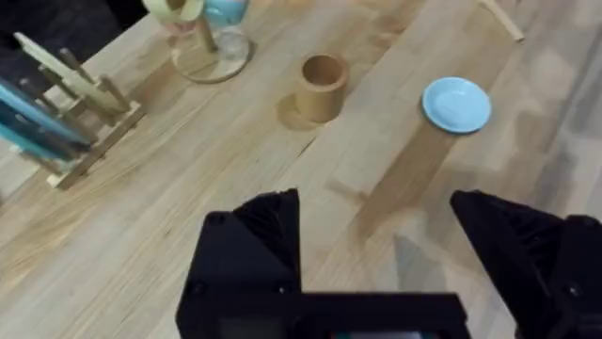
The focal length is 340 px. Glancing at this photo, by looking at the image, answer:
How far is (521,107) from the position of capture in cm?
41.6

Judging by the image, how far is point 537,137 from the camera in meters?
0.399

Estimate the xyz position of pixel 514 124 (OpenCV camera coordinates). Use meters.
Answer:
(0.256, -0.057, 0.406)

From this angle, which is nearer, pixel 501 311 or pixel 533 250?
pixel 533 250

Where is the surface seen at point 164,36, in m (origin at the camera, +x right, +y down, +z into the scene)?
(-0.185, -0.189, 0.474)

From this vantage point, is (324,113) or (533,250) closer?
(533,250)

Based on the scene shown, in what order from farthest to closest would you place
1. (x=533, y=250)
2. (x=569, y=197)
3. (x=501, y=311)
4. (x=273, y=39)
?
(x=273, y=39), (x=569, y=197), (x=501, y=311), (x=533, y=250)

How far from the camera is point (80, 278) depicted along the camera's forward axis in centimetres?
33.5

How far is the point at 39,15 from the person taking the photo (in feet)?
5.487

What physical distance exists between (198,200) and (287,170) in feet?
0.334

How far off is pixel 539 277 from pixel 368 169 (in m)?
0.272

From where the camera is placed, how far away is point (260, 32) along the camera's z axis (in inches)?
18.68

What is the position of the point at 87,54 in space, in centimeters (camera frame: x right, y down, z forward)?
(-95.9, -54.1, 156.1)

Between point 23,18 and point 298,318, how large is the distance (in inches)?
86.82

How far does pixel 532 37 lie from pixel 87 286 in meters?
0.615

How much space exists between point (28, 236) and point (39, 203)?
0.036 metres

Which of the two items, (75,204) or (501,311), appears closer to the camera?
(501,311)

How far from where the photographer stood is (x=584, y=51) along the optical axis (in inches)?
17.81

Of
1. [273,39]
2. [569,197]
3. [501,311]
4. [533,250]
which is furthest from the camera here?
[273,39]

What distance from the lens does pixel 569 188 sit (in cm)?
37.1

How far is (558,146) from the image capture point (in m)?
0.393

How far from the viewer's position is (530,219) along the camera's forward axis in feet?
0.458

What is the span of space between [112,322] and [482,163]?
0.413m
